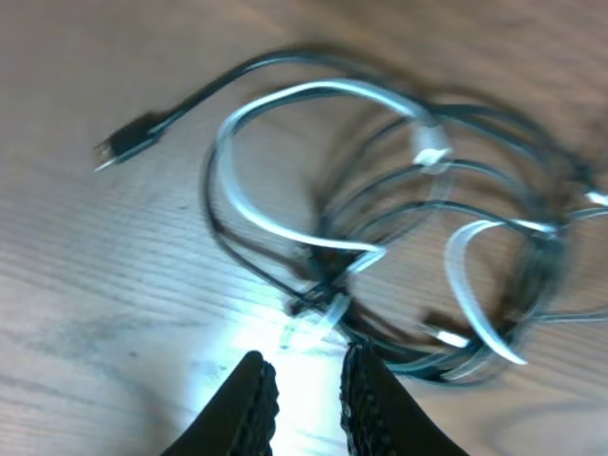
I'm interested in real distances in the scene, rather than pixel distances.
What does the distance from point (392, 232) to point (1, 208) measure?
0.235 meters

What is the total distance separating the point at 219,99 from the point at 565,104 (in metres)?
0.204

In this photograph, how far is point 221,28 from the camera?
0.729 ft

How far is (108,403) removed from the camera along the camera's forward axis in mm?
282

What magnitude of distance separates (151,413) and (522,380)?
26.5cm

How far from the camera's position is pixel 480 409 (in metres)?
0.299

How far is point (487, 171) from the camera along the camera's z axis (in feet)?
0.821

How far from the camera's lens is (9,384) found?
27.4cm

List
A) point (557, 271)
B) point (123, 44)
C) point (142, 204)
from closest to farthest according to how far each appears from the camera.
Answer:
1. point (123, 44)
2. point (142, 204)
3. point (557, 271)

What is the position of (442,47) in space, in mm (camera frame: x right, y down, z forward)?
(78, -102, 230)

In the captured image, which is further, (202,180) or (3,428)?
(3,428)

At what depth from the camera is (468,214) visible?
0.844 ft

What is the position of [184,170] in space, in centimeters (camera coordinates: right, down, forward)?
(-7.0, -3.4, 24.2)

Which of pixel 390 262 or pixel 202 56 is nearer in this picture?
pixel 202 56

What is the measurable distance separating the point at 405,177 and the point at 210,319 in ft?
0.503

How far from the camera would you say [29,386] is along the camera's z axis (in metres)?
0.275

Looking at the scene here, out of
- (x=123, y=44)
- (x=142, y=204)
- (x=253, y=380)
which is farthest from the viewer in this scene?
(x=142, y=204)

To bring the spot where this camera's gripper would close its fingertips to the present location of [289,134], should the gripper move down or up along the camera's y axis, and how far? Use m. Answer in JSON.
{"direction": "up", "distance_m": 0.088}

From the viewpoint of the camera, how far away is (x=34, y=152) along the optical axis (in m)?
0.235

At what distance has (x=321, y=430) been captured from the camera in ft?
0.972

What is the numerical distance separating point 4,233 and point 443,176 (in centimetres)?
26.8

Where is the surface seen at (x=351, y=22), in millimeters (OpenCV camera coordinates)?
(26, -113, 224)

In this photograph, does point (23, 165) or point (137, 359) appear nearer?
point (23, 165)

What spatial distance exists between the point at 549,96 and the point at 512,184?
54 mm

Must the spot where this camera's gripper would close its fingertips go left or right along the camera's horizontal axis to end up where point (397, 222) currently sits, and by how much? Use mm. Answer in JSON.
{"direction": "right", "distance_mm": 58}

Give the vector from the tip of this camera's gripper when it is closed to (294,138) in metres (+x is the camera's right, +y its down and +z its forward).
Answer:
(-0.006, -0.086, 0.145)

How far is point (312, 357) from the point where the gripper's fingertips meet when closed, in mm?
192
